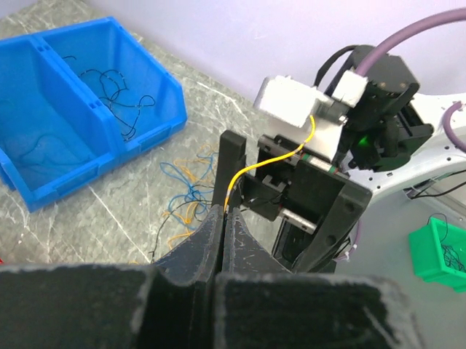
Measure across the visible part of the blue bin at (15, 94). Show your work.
Real span ≈ 25.2 cm
Edges: (26, 36), (103, 173)
Apparent span = sqrt((103 - 26)^2 + (173 - 36)^2) = 157 px
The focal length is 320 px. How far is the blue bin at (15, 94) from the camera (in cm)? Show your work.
Distance from the camera = focal length * real span / apparent span = 320 * 25.2 / 157 = 51.4 cm
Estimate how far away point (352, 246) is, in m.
0.656
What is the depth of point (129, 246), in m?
0.503
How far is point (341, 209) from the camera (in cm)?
23.2
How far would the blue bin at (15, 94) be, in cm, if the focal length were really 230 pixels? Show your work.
Distance from the camera = focal length * real span / apparent span = 230 * 25.2 / 157 = 36.9 cm
